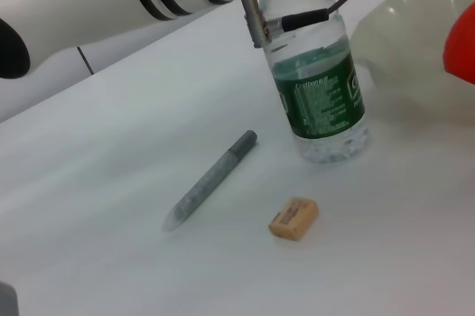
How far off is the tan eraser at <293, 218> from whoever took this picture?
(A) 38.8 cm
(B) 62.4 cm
(A)

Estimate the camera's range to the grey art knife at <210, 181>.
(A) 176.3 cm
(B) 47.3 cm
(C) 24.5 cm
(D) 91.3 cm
(B)

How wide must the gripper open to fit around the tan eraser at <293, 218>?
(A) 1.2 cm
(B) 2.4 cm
(B)

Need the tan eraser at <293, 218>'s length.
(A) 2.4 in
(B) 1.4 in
(B)

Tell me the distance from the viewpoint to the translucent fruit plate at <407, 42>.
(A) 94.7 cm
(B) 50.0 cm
(B)

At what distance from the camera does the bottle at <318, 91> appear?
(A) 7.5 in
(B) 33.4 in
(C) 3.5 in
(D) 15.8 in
(D)

